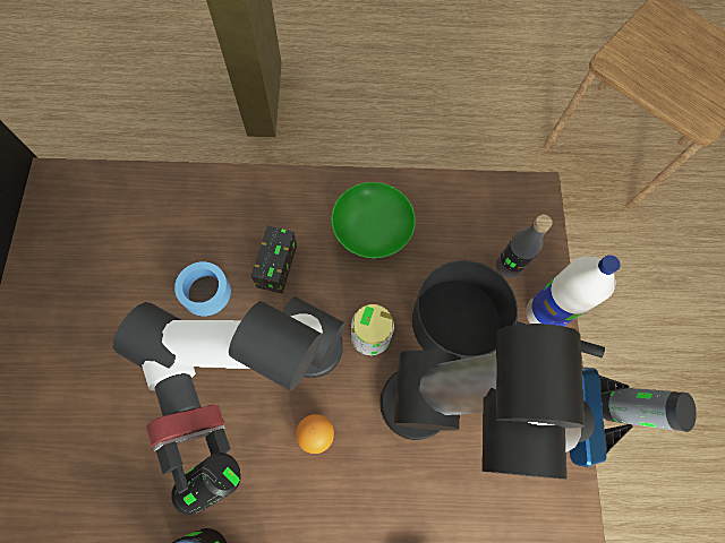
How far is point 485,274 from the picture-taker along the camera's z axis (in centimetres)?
112.4

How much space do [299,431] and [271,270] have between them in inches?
12.90

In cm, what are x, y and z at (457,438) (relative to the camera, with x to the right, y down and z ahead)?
(19.1, 33.8, 108.8)

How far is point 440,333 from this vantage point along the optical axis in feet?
3.798

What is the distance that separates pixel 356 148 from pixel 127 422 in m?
1.329

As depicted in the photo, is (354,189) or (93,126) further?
(93,126)

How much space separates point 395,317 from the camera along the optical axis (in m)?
1.171

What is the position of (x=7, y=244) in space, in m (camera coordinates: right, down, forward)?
(-0.787, -0.059, 1.192)

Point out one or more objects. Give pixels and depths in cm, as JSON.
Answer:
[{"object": "bottle", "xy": [522, 247], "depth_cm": 107.2}, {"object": "jar", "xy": [372, 329], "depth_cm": 104.4}]

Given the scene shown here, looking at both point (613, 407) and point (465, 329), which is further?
point (465, 329)

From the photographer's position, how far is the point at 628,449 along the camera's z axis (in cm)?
171.2

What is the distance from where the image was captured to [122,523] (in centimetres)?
101.8

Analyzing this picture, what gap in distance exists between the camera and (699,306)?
188.4 cm

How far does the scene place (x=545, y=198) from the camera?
4.203 feet

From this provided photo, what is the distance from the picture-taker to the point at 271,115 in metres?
1.948

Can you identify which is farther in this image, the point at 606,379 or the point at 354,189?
the point at 354,189

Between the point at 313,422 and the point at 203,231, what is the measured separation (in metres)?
0.507

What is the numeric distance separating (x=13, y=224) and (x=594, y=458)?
1260 mm
